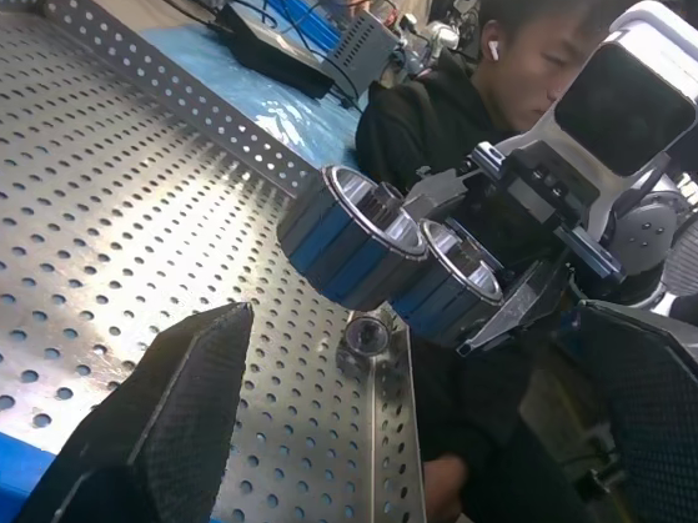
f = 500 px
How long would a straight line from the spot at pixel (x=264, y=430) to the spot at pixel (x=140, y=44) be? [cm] 40.4 cm
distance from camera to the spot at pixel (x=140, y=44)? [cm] 48.0 cm
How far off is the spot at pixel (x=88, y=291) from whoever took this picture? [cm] 25.7 cm
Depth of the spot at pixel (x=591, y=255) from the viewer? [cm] 18.5 cm
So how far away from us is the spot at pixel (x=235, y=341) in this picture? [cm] 9.5 cm
